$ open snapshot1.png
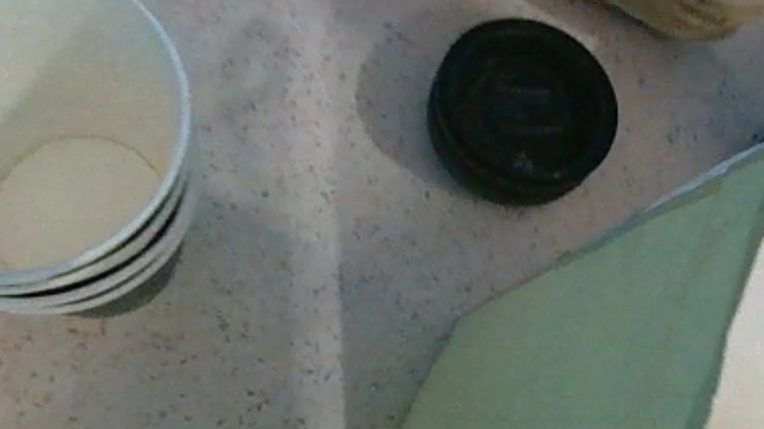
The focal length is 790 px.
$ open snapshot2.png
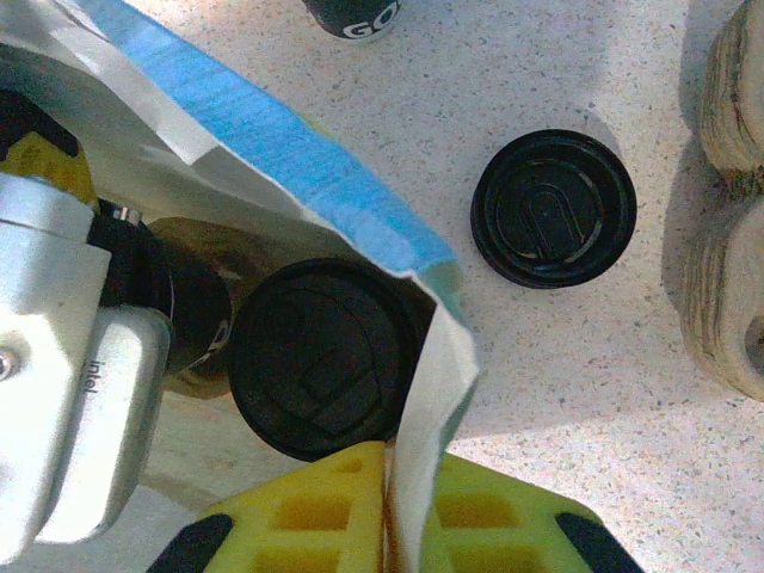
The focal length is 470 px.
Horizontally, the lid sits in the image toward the right.
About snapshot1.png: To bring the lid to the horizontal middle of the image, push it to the left.
